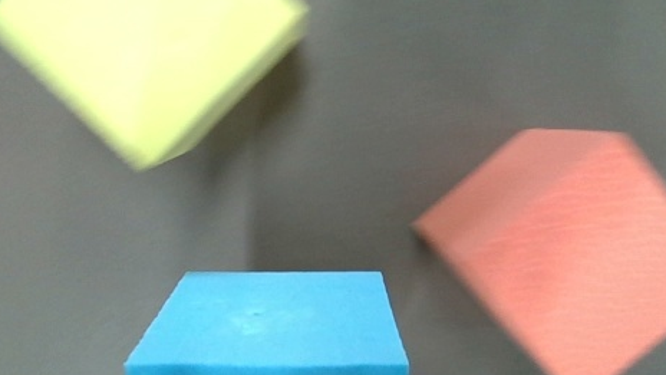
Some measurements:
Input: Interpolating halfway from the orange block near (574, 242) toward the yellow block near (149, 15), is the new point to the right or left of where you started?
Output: Left
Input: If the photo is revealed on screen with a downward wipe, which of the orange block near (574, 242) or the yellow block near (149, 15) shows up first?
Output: The yellow block
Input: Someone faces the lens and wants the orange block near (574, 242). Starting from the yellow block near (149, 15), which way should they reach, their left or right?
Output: Left
